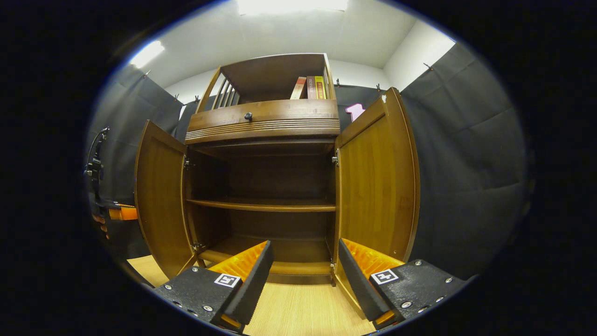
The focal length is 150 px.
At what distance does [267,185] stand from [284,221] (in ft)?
0.77

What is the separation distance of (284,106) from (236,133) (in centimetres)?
18.3

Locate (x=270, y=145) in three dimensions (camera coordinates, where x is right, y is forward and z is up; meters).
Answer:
(-0.105, 0.503, 0.100)

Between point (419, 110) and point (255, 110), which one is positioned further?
point (419, 110)

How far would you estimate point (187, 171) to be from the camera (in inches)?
17.64

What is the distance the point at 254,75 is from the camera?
677 millimetres

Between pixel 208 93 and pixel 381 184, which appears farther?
pixel 208 93

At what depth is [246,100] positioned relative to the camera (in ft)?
2.85

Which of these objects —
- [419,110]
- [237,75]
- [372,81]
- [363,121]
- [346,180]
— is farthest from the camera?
[372,81]

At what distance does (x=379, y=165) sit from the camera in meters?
0.21

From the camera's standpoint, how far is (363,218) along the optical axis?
263 millimetres

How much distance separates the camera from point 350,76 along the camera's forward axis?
166.7 cm

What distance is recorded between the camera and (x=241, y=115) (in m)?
0.44

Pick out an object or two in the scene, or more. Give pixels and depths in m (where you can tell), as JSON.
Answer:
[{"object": "single shelf", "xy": [261, 204]}, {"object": "shoe cabinet", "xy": [263, 140], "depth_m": 0.440}, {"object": "pale wooden floor", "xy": [298, 312]}, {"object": "small round knob", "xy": [248, 116], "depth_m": 0.414}]

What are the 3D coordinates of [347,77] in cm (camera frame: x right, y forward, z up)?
(67.6, 166.6, 153.3)

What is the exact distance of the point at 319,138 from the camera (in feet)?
1.44

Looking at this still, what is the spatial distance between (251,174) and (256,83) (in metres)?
0.64

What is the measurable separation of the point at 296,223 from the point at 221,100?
0.86 m
